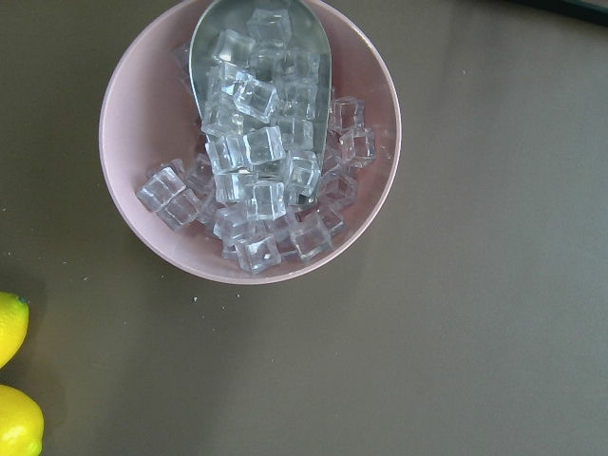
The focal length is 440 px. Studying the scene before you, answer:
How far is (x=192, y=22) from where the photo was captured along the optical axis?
12.10 inches

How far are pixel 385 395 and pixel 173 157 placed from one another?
267 mm

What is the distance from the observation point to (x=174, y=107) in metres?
0.35

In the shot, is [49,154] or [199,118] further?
[49,154]

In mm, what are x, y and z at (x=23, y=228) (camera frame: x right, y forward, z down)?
(-254, 395, 2)

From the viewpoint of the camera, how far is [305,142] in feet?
0.99

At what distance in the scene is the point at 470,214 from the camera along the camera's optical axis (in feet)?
1.24

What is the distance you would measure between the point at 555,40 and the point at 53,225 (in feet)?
1.55

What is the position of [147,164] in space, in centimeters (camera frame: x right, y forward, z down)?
(-12.0, 33.5, -4.7)

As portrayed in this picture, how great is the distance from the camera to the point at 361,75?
0.32 m

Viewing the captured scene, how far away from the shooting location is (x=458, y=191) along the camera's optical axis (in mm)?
379

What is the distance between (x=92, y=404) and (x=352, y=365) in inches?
9.01

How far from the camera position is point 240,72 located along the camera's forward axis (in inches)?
11.78

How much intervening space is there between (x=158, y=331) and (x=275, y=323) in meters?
0.10

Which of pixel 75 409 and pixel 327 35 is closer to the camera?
pixel 327 35

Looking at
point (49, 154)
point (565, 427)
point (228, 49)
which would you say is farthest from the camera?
point (49, 154)

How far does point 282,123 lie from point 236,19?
0.08 m

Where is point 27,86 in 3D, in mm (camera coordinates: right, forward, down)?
(-256, 403, -129)

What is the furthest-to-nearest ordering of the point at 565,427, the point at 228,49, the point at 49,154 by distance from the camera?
1. the point at 49,154
2. the point at 565,427
3. the point at 228,49

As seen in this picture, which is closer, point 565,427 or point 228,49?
point 228,49

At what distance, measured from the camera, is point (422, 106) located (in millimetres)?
385

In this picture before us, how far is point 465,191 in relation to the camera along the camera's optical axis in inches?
14.92

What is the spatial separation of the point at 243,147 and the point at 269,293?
0.459 feet
